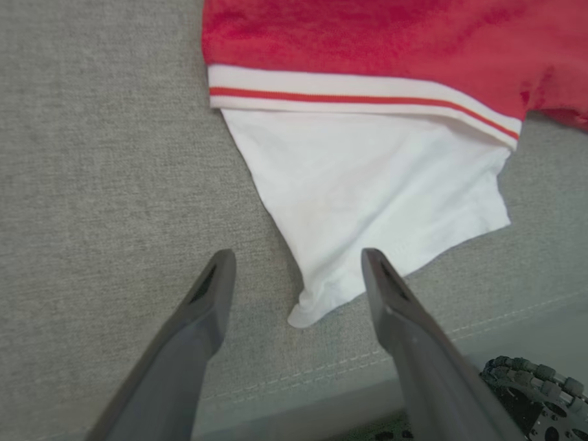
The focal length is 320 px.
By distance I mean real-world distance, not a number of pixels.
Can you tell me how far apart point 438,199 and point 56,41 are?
0.598 ft

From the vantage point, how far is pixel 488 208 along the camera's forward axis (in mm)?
167

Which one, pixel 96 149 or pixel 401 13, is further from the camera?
pixel 401 13

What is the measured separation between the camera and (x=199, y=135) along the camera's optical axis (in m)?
0.141

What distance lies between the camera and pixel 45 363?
116 mm

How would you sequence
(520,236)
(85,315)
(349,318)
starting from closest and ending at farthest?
1. (85,315)
2. (349,318)
3. (520,236)

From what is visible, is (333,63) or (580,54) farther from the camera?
(580,54)

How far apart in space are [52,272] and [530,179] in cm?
24.6

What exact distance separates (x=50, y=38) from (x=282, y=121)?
0.331 feet

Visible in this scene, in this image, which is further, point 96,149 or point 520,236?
point 520,236

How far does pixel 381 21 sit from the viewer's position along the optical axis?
5.94 inches

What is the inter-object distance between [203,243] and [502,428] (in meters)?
0.115

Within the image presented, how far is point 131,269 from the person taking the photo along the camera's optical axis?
0.127 meters

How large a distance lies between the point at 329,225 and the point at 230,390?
0.267 ft

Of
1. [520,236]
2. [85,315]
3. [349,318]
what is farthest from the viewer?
[520,236]

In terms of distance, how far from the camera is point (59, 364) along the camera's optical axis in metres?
0.117

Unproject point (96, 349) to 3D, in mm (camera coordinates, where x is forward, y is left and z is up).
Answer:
(120, 75, -49)

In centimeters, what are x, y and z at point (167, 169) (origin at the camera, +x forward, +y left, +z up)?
(13.5, 5.3, 2.1)

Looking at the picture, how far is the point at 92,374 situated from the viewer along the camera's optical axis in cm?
11.9

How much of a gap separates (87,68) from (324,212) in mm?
115

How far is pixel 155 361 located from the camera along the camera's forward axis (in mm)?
65

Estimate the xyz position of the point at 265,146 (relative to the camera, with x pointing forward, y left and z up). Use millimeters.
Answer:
(141, 12, 32)

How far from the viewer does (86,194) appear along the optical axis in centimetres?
12.6
